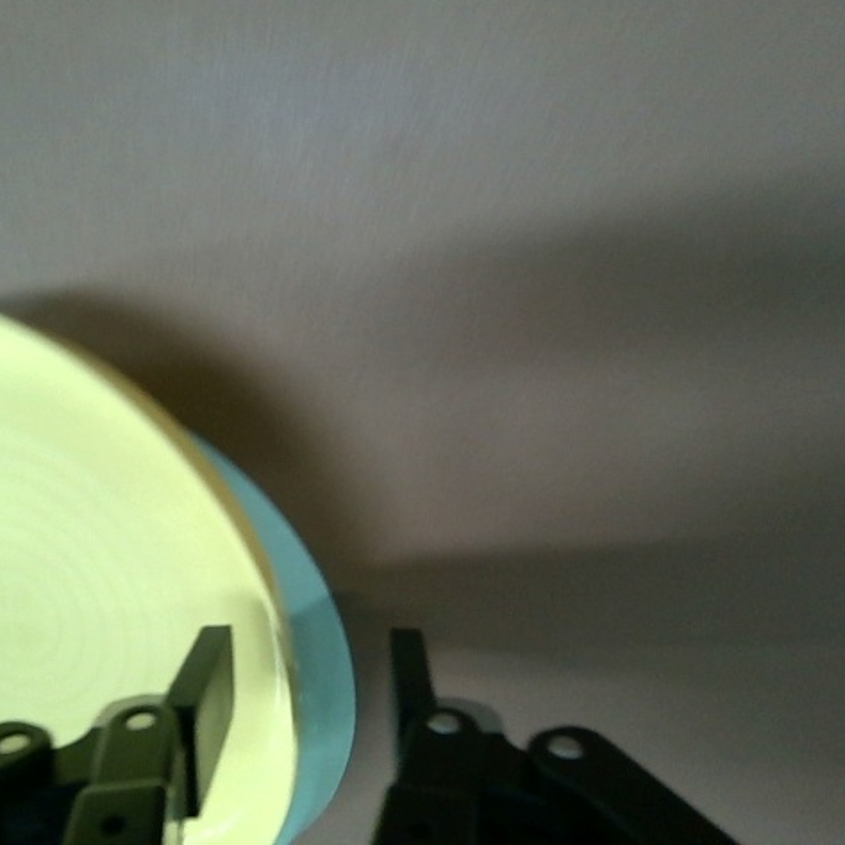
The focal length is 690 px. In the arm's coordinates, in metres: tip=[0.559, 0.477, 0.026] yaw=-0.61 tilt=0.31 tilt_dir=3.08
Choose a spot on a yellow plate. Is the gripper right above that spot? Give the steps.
Yellow plate: at (11, 551)
Going straight down, the gripper lands at: (348, 606)
Error right in the picture ≈ -0.092 m
Error up in the picture ≈ 0.015 m
Picture right, in the arm's axes = (cos(yaw), sin(yaw)) = (cos(-0.61), sin(-0.61)) = (0.820, -0.573)
Picture up, in the arm's axes = (-sin(yaw), cos(yaw)) = (0.573, 0.820)
Move = error right · picture right + error up · picture up = -0.092 · (0.820, -0.573) + 0.015 · (0.573, 0.820) = (-0.067, 0.065) m
Goal = tip + move = (0.559, 0.477) + (-0.067, 0.065) = (0.492, 0.542) m
Length of the move = √((-0.067)² + 0.065²) = 0.093 m
Lined up (within 0.02 m)? 0.093 ≥ 0.02, so no
